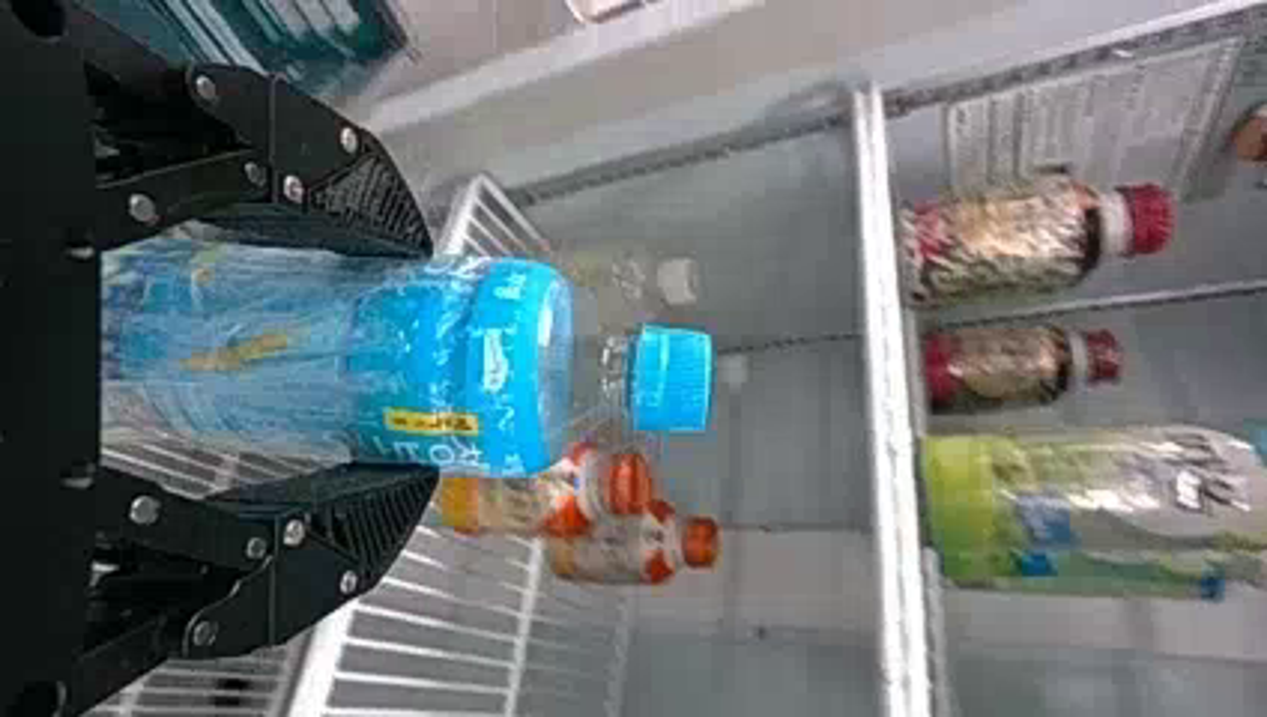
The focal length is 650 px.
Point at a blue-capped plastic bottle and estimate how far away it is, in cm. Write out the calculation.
Pixel: (446, 365)
Opposite edges: (398, 462), (412, 262)
Apparent size = sqrt((412 - 398)**2 + (462 - 262)**2) = 200 px
Real size ~ 5.8 cm
Distance = focal length * real size / apparent size = 650 * 5.8 / 200 = 18.9 cm
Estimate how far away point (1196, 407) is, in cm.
50.4
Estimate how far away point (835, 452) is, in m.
0.63
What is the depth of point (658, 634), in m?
0.62
